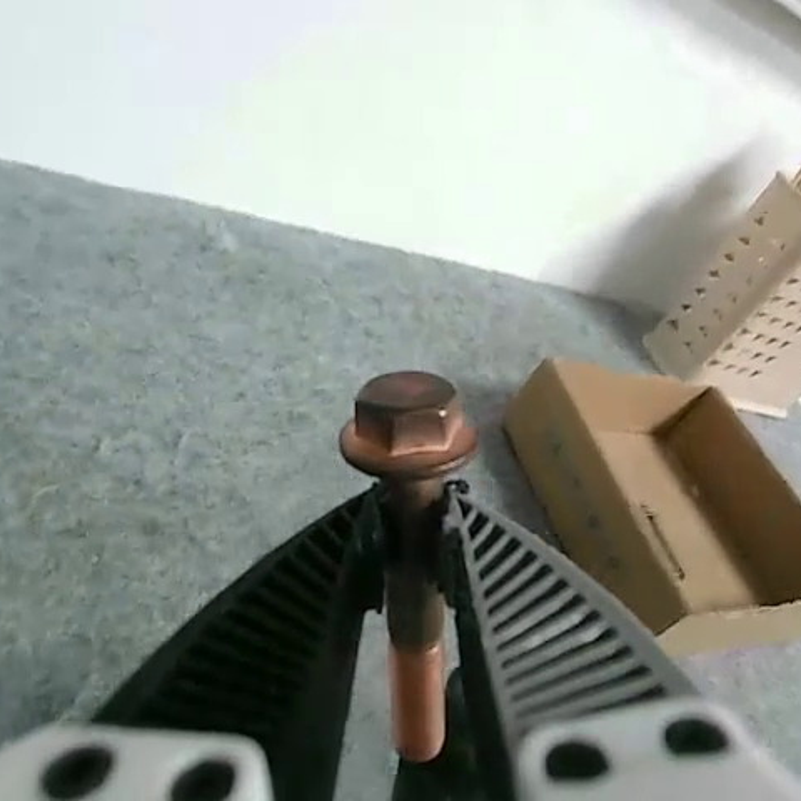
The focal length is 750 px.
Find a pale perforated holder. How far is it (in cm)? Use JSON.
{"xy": [793, 291], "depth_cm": 53.8}
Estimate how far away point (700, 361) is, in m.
0.58
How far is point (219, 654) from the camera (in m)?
0.09
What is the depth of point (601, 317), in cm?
61.5
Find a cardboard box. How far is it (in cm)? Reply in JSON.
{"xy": [663, 496], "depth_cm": 46.1}
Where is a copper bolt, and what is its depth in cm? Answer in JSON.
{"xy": [408, 438], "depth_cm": 11.1}
